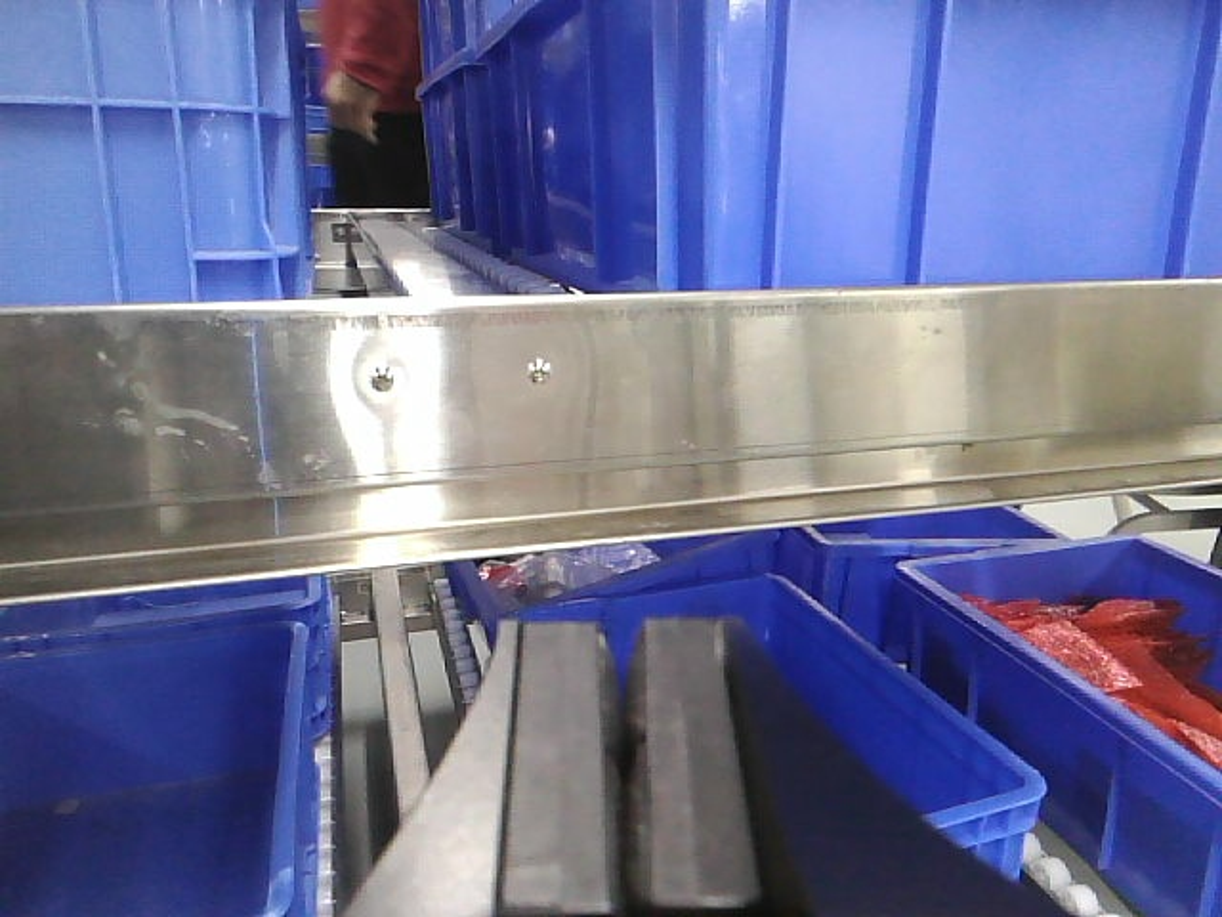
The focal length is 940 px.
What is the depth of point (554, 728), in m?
0.092
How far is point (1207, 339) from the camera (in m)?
0.437
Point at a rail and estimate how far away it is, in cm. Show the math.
Pixel: (764, 402)
Opposite edges: (606, 297), (613, 536)
Size in the image = sqrt((613 - 606)**2 + (536 - 297)**2) = 239 px
Real size ~ 9.6 cm
Distance = focal length * real size / size in the image = 940 * 9.6 / 239 = 37.8 cm
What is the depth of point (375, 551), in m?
0.351
